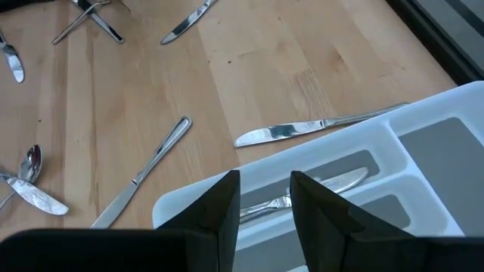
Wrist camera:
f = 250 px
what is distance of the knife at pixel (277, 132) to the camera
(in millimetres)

315

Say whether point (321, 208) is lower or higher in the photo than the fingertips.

lower

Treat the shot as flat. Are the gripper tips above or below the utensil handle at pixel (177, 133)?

below

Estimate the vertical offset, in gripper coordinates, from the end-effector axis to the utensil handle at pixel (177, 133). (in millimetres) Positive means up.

-55

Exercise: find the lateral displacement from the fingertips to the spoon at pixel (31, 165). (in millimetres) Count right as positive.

-297

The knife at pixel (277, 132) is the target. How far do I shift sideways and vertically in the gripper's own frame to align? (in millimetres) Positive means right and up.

(+35, -48)

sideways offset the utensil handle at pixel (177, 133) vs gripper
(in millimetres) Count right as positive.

-99

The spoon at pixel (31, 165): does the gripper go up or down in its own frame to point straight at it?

down

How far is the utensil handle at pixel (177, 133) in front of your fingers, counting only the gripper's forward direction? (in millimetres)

220

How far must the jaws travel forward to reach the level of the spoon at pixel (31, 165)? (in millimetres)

199

